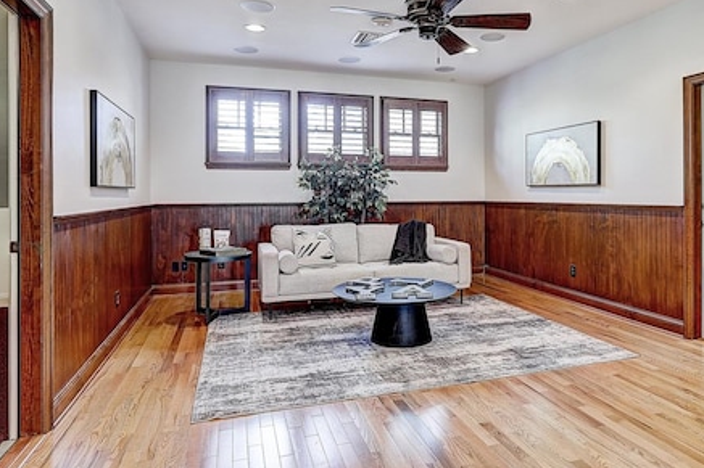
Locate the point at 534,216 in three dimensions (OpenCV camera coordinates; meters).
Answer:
(2.26, -0.22, 6.04)

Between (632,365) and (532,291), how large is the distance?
2.54 m

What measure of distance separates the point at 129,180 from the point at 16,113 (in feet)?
6.69

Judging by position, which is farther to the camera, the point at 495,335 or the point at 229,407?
the point at 495,335

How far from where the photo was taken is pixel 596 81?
16.0 feet

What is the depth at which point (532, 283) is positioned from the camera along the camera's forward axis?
241 inches

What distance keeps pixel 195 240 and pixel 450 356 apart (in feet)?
12.6

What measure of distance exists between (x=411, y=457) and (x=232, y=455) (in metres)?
0.83

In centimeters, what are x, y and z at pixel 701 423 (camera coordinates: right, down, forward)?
(183, 100, 255)

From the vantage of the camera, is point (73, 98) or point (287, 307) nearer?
point (73, 98)

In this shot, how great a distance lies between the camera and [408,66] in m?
6.15

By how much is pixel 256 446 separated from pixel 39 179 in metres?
1.71

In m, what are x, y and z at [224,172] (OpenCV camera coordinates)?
(-1.55, -0.78, 6.47)

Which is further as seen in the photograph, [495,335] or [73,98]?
[495,335]

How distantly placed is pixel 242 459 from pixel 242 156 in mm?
4547

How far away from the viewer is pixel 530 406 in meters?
2.87

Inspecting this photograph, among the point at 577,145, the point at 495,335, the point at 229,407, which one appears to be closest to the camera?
the point at 229,407

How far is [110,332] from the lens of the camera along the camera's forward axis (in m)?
4.15

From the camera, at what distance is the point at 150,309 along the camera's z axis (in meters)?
5.59

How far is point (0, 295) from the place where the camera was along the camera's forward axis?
5.41 meters

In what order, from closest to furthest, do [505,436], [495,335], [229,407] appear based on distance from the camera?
[505,436], [229,407], [495,335]

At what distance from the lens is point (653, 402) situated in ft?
9.24

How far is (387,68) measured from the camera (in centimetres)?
625
